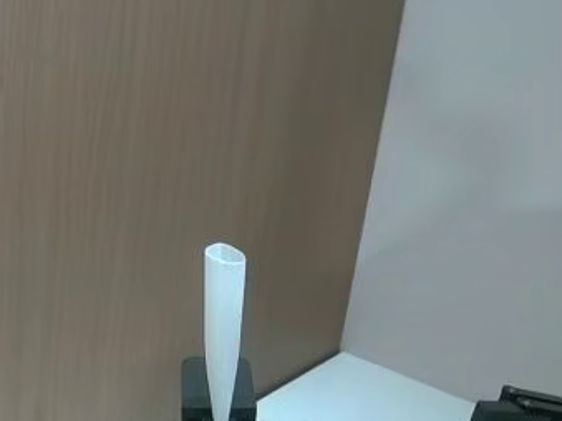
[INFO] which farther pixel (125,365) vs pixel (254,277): Pixel (254,277).
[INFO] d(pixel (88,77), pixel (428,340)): 577 millimeters.
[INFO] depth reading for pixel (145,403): 556 millimeters.
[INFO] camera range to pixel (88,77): 415 millimeters.
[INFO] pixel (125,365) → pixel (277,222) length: 229 millimeters.
